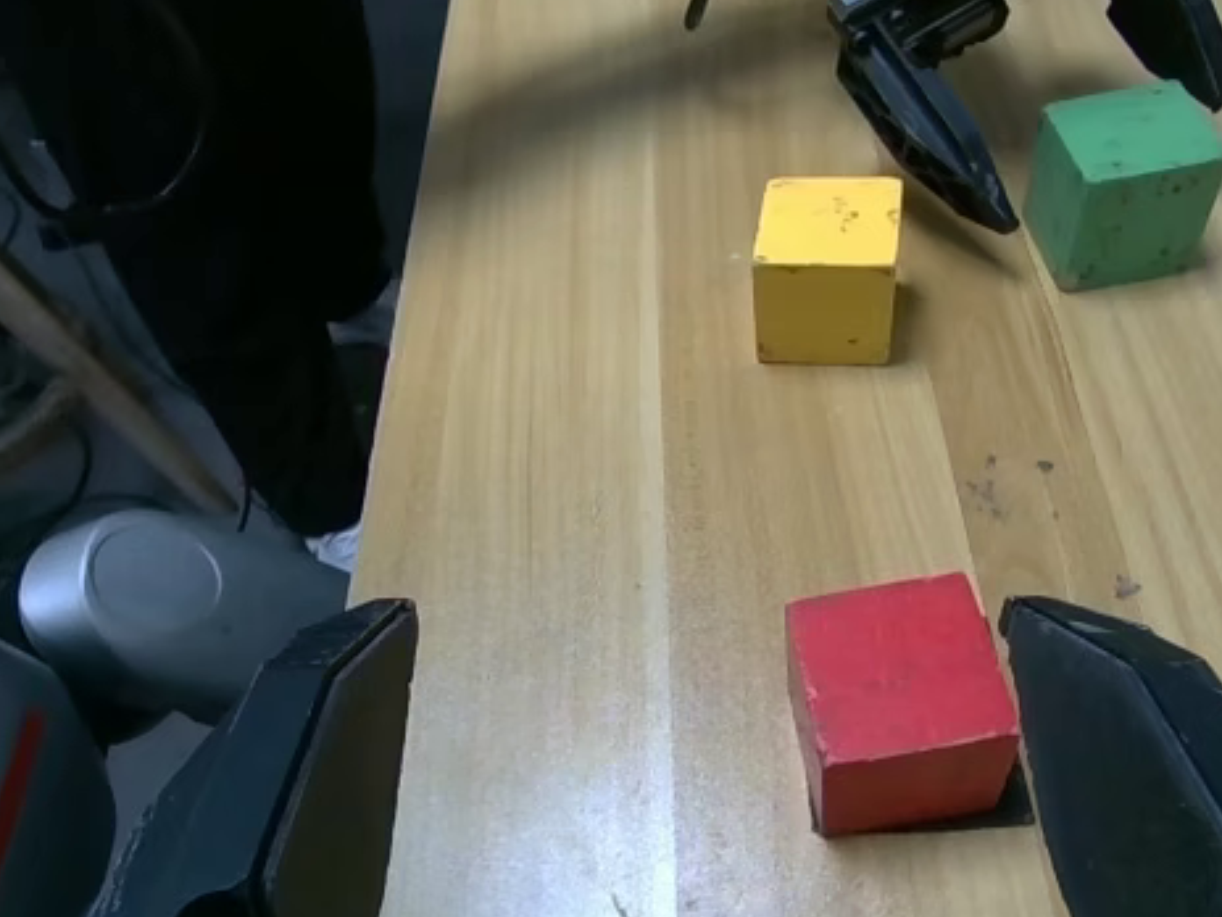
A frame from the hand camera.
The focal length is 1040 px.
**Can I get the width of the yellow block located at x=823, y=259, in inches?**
About 1.5in, judging by the image.

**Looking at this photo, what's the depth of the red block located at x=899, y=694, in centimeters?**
Approximately 20.9cm.

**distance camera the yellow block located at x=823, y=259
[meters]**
Estimated at 0.285m.

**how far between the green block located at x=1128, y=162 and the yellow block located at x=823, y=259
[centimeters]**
The distance is about 9.1cm.

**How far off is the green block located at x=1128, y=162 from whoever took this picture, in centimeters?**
Depth: 28.7cm.

